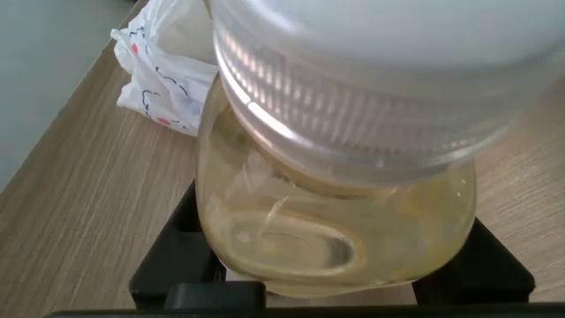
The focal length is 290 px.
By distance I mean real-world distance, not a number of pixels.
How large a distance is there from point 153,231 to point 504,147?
1.325 ft

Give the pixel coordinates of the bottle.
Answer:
[340, 212]

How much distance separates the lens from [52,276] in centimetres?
18.0

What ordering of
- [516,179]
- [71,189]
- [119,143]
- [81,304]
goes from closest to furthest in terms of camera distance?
[81,304] < [71,189] < [119,143] < [516,179]

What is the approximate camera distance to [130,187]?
0.236m

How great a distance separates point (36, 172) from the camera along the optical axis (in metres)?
0.212

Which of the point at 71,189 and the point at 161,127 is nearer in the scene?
the point at 71,189

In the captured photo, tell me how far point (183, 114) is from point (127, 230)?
0.103 m

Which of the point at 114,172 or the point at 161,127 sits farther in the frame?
the point at 161,127

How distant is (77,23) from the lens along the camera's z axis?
4.509 ft

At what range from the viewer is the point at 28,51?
1.160 m

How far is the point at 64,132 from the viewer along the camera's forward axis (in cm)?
23.9

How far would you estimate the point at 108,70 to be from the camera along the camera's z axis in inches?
11.88

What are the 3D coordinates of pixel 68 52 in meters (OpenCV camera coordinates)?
(-0.931, -0.465, 1.248)

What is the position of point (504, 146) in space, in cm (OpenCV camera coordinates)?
(27.6, -1.6, 35.5)

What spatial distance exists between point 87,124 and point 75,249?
11.5cm

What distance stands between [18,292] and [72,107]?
157mm

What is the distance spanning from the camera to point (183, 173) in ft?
0.877
